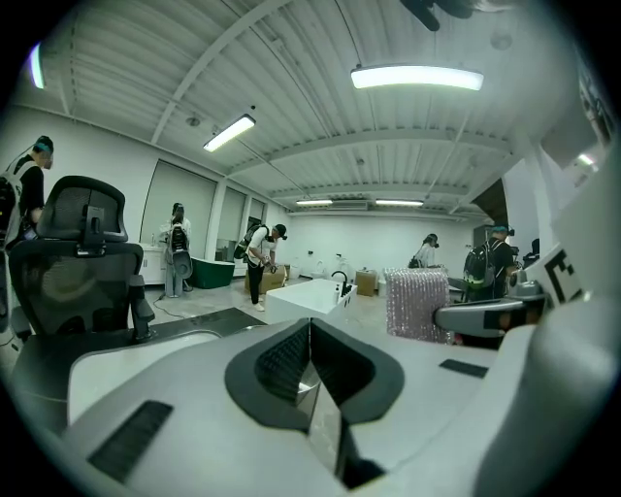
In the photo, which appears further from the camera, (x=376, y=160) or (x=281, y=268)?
(x=281, y=268)

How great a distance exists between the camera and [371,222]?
456.6 centimetres

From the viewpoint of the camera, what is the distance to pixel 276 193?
4.560 m

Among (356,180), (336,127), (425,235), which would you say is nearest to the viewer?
(336,127)

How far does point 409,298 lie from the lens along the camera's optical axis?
0.156 m

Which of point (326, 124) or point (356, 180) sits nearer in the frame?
point (326, 124)

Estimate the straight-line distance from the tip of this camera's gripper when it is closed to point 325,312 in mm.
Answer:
1192

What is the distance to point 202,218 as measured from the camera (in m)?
3.079

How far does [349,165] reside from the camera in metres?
2.736

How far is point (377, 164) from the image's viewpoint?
2530 mm

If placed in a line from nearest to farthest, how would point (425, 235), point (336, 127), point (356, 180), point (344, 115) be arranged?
point (344, 115) < point (336, 127) < point (356, 180) < point (425, 235)

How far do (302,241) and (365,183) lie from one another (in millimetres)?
3082

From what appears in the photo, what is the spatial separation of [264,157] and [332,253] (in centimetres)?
357.2

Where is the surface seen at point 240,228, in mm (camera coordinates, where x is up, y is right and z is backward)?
(517, -2074, -4085)

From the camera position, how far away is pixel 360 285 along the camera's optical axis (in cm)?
392.7

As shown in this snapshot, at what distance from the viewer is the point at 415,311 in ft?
0.489

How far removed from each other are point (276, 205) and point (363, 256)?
3.485 m

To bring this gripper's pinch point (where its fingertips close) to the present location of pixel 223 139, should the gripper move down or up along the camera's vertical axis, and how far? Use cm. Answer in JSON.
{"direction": "up", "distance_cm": 163.9}

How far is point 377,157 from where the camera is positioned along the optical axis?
7.635 feet

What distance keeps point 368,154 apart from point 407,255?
323.2cm

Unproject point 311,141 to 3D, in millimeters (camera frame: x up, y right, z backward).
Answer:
(1775, 30, -2170)

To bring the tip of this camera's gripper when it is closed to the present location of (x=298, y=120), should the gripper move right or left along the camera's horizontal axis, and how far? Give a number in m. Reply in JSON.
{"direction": "left", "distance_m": 0.179}

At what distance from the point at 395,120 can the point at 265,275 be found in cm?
351.1

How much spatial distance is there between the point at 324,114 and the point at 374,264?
13.528 feet

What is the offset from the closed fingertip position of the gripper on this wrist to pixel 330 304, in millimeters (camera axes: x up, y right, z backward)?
(-527, 192, -1280)

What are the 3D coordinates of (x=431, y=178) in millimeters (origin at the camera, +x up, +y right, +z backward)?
(1467, 2611, -2461)

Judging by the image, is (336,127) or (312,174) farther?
(312,174)
